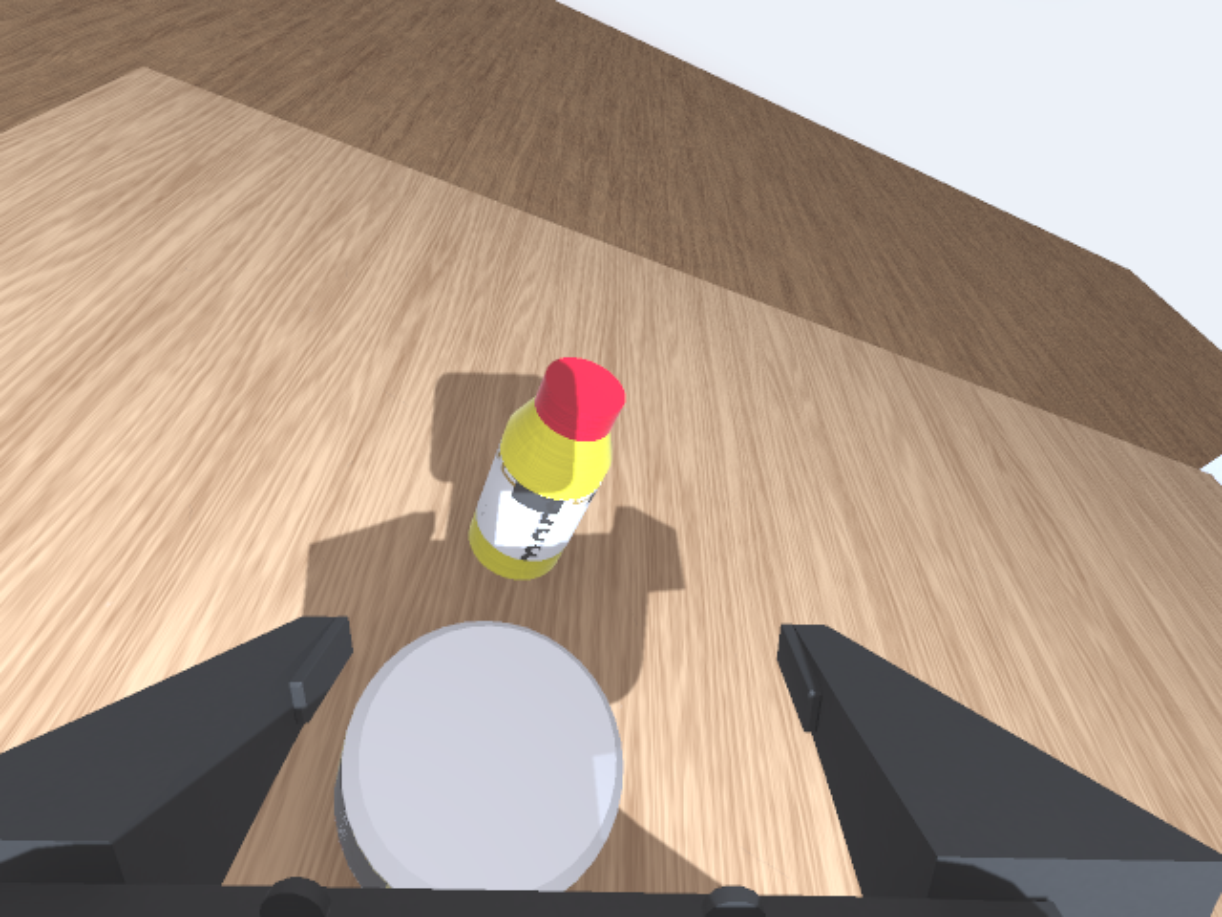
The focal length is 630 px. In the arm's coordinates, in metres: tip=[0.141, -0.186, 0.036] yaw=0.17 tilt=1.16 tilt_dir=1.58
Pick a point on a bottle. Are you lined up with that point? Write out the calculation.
Bottle: pixel (547, 470)
Spot straight below the gripper: (440, 822)
Offset right in the image ≈ 0.011 m
Offset up in the image ≈ 0.106 m
Image right, in the arm's axes = (cos(yaw), sin(yaw)) = (cos(0.17), sin(0.17)) = (0.986, 0.169)
Image up, in the arm's axes = (-sin(yaw), cos(yaw)) = (-0.169, 0.986)
Move = offset right · image right + offset up · image up = 0.011 · (0.986, 0.169) + 0.106 · (-0.169, 0.986) = (-0.007, 0.106) m
Target = tip + move = (0.141, -0.186) + (-0.007, 0.106) = (0.134, -0.080) m
Distance to move = √((-0.007)² + 0.106²) = 0.106 m
Lined up (within 0.02 m)? 0.106 ≥ 0.02, so no
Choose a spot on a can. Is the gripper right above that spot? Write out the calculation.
Can: pixel (478, 765)
Spot straight below the gripper: (440, 822)
Offset right in the image ≈ 0.008 m
Offset up in the image ≈ 0.016 m
Image right, in the arm's axes = (cos(yaw), sin(yaw)) = (cos(0.17), sin(0.17)) = (0.986, 0.169)
Image up, in the arm's axes = (-sin(yaw), cos(yaw)) = (-0.169, 0.986)
Move = offset right · image right + offset up · image up = 0.008 · (0.986, 0.169) + 0.016 · (-0.169, 0.986) = (0.005, 0.017) m
Target = tip + move = (0.141, -0.186) + (0.005, 0.017) = (0.146, -0.169) m
Distance to move = √(0.005² + 0.017²) = 0.018 m
Lined up (within 0.02 m)? 0.018 < 0.02, so yes
